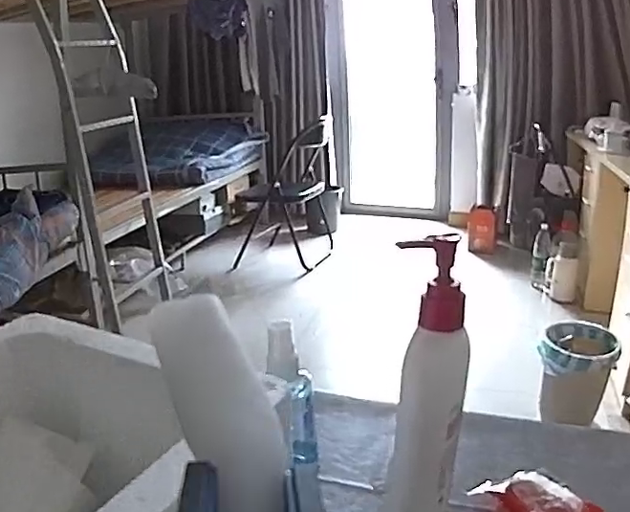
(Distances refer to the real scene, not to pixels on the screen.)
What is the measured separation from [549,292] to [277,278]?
135.1cm

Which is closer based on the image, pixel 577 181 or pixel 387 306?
pixel 387 306

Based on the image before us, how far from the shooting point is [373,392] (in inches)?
75.71

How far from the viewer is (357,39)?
3787 millimetres

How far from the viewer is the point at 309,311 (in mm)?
2559

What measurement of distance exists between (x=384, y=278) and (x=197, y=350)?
9.355ft

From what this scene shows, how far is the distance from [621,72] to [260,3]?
2.284 m

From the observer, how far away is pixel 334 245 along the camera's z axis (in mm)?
3456

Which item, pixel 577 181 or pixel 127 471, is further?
pixel 577 181

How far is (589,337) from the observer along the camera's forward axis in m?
1.707

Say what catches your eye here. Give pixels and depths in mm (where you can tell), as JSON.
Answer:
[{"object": "upright white foam block", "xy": [220, 388], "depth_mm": 126}, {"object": "red packet", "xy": [540, 507], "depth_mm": 344}, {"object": "small spray bottle", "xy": [297, 388]}, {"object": "pump bottle", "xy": [429, 416], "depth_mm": 319}]

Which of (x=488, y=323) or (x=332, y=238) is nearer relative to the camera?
(x=488, y=323)

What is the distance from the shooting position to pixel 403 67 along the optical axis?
3.769m

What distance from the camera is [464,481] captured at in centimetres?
41.0

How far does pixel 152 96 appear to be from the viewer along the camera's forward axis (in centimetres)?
199.8

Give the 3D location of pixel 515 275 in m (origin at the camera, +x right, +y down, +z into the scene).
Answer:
(1.075, 0.081, 3.014)

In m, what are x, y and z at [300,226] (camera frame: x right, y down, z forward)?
(-0.086, -0.181, 3.579)

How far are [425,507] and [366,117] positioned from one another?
12.380 feet
